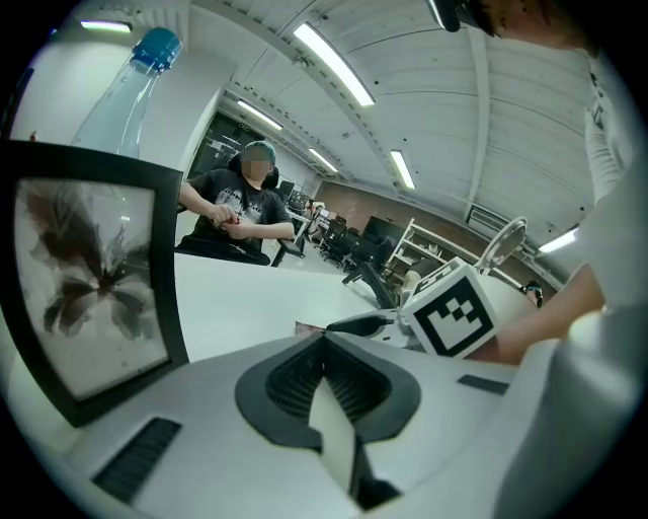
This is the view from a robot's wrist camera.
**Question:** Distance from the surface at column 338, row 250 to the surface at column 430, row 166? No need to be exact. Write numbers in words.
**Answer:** Two hundred ninety centimetres.

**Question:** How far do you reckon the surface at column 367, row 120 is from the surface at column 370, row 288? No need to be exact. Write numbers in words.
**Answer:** Three hundred three centimetres.

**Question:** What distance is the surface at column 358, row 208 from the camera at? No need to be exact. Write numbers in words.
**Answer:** Four hundred sixty-nine centimetres.

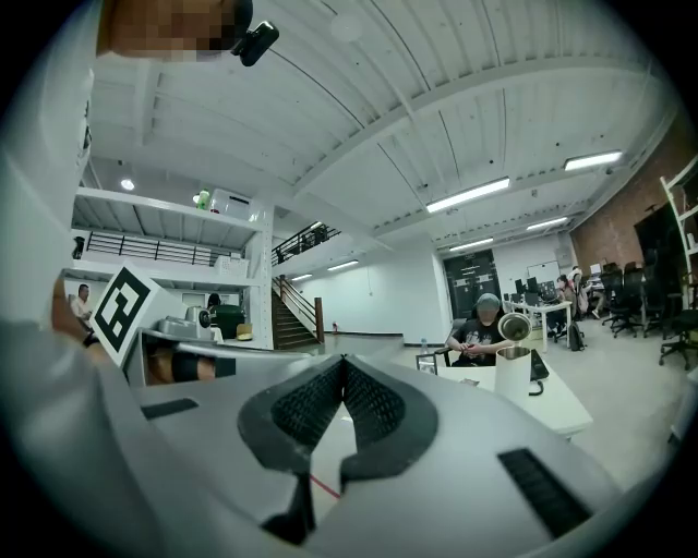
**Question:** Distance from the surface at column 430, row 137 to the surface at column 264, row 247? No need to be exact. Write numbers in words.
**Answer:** Two hundred six centimetres.

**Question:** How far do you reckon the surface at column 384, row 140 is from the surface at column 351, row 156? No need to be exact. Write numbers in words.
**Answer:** Forty-four centimetres.

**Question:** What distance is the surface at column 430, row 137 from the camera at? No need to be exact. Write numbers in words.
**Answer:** One hundred forty centimetres.

